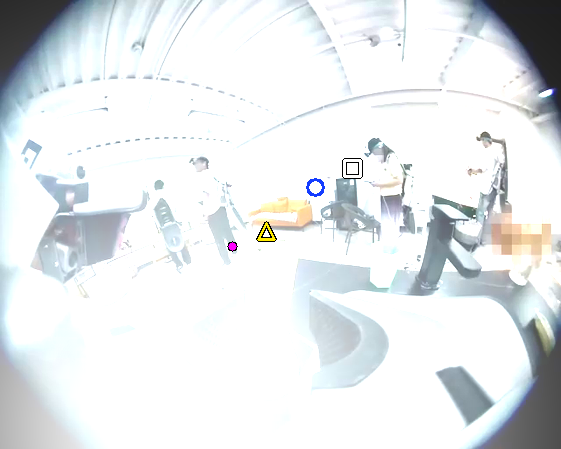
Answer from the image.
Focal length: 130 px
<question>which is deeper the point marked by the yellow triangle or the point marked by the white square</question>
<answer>The point marked by the yellow triangle.</answer>
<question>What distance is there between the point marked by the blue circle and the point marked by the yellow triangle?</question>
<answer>Roughly 159 cm.</answer>
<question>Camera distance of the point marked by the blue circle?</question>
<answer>Roughly 293 cm.</answer>
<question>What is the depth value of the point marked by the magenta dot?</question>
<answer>Roughly 209 cm.</answer>
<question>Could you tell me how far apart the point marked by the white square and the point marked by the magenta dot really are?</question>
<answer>Roughly 273 cm.</answer>
